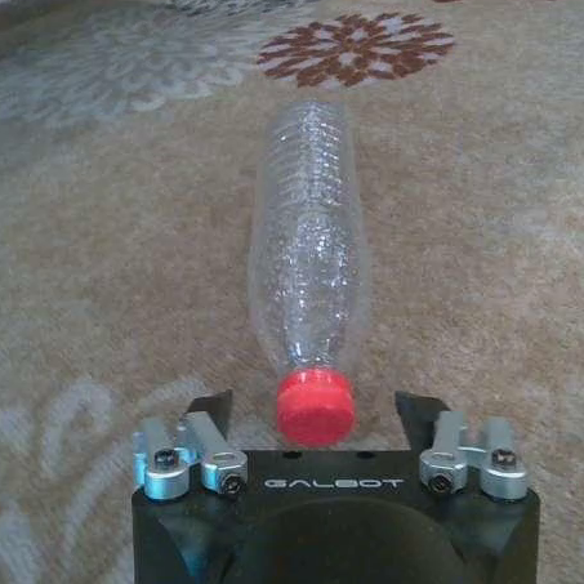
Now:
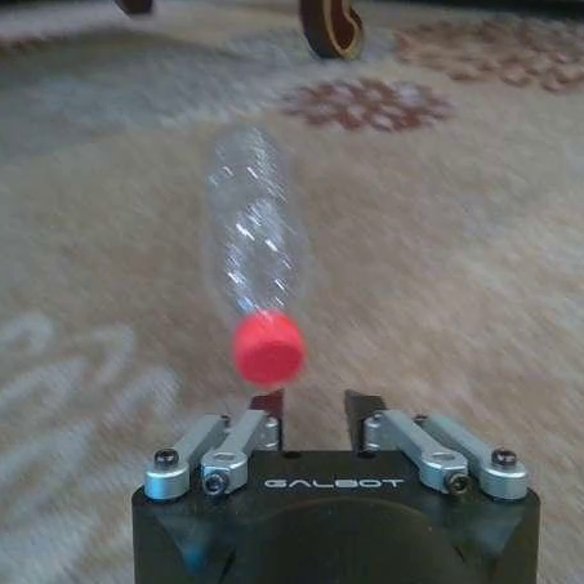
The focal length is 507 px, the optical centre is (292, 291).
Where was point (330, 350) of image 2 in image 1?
[427, 366]
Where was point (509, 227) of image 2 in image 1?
[563, 177]
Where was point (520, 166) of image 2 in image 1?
[548, 99]
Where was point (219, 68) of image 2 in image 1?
[178, 30]
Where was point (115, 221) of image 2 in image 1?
[131, 244]
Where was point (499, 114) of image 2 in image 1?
[503, 36]
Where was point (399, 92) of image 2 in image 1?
[385, 27]
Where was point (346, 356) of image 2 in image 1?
[447, 371]
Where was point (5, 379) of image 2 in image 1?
[81, 470]
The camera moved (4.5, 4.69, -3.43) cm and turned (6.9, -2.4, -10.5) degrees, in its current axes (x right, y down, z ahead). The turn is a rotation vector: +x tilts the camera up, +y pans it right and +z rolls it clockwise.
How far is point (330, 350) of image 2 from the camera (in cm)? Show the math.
Match in image 1: (427, 366)
Lens distortion: small
With the camera's turn undone = (427, 366) rotated by (-6.9, 2.4, 10.5) degrees = (432, 457)
Disparity in y = 457 − 350 = 107 px
Pixels from centre = 457 − 291 = 166 px
Depth = (focal length × move down − pixels from centre × move ahead) ÷ disparity = (507 × 4.69 − 166 × (-3.43)) ÷ 107 = (2377.83 − (-569.38)) ÷ 107 = 2947.21 ÷ 107 = 27.5 cm
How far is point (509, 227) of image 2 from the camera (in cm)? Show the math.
Match in image 1: (563, 177)
Lens distortion: small
With the camera's turn undone = (563, 177) rotated by (-6.9, 2.4, 10.5) degrees = (598, 291)
Disparity in x = 598 − 509 = 89 px
Pixels from centre = 598 − 292 = 306 px
Depth = (focal length × move right − pixels from centre × move ahead) ÷ disparity = (507 × 4.5 − 306 × (-3.43)) ÷ 89 = (2281.5 − (-1049.58)) ÷ 89 = 3331.08 ÷ 89 = 37.4 cm
